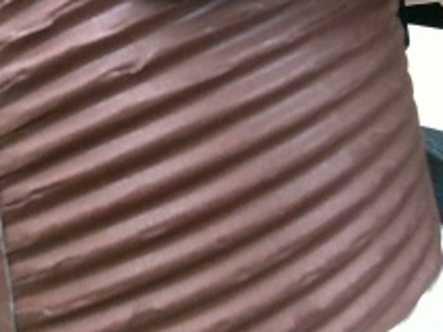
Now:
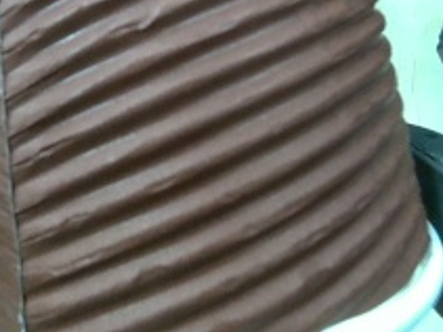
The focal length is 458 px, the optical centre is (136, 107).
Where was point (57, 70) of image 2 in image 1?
moved
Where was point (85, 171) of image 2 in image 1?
moved
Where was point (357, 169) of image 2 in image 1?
moved
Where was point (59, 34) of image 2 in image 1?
moved
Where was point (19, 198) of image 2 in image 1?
moved
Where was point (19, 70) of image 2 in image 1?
moved
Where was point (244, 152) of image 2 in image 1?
moved
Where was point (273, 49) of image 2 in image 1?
moved
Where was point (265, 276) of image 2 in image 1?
moved
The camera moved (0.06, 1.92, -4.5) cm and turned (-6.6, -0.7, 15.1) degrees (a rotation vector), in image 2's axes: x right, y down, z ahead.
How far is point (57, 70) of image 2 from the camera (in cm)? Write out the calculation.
In image 1: it moved, so can't triangulate
Estimated depth ≈ 5.3 cm
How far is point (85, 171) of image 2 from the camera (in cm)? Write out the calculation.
In image 1: it moved, so can't triangulate
Estimated depth ≈ 5.3 cm
